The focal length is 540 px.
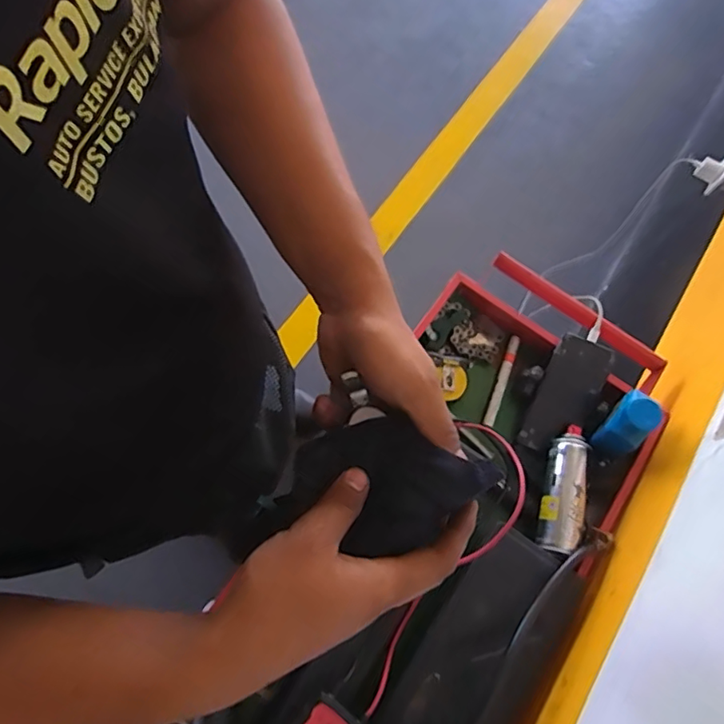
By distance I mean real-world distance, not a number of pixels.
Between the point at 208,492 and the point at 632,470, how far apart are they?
0.507 metres

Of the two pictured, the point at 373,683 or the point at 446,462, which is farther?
the point at 373,683

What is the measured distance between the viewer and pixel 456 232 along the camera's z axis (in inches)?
73.98

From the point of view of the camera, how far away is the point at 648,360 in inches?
29.97

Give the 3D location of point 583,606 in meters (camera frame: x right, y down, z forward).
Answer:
(0.253, 0.280, 0.617)

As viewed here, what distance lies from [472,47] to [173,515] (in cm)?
196.8

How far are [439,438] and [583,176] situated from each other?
1695 millimetres

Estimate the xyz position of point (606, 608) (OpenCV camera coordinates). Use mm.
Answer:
(273, 276, 604)

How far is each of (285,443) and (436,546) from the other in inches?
11.41

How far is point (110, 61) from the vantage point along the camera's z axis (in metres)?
0.201

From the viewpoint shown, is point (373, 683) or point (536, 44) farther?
point (536, 44)

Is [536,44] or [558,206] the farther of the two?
[536,44]

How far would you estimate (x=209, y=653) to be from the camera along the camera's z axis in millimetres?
272

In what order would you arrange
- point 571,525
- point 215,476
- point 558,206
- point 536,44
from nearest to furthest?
point 215,476 → point 571,525 → point 558,206 → point 536,44

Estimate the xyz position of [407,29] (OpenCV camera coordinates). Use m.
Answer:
(0.169, -1.247, 2.024)

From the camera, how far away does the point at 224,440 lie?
51.7 cm

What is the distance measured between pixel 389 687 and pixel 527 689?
0.491 feet

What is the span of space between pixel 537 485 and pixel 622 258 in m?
1.133

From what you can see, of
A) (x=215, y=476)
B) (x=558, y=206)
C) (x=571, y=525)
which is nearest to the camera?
(x=215, y=476)

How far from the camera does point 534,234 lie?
69.40 inches

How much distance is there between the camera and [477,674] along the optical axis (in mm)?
577

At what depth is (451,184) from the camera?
1.883 m

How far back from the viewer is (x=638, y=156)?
68.85 inches
